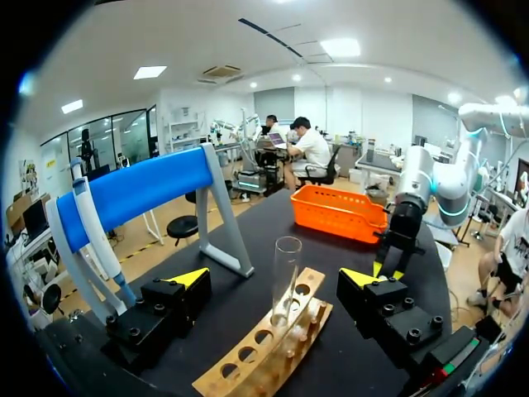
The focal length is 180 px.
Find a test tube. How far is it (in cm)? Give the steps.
Pixel: (289, 246)
Endpoints: (273, 280), (294, 282)
Apparent span = √((294 - 273)² + (282 - 280)²) = 21 px
Actual span ≈ 1.8 cm
Distance = focal length × actual span / apparent span = 180 × 1.8 / 21 = 15.4 cm
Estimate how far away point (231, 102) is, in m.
5.021
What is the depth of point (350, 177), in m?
3.409
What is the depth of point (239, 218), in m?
0.587
